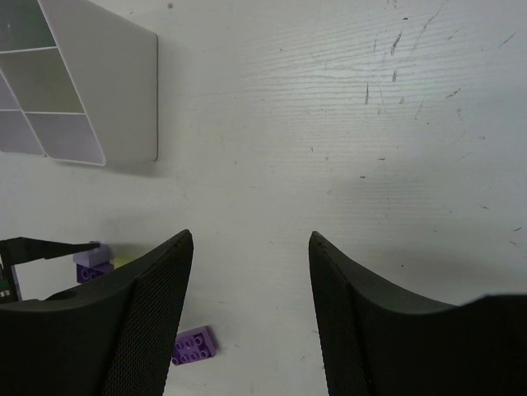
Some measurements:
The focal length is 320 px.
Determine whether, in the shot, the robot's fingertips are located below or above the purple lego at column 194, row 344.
above
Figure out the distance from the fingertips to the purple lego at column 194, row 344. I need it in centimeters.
27.4 cm
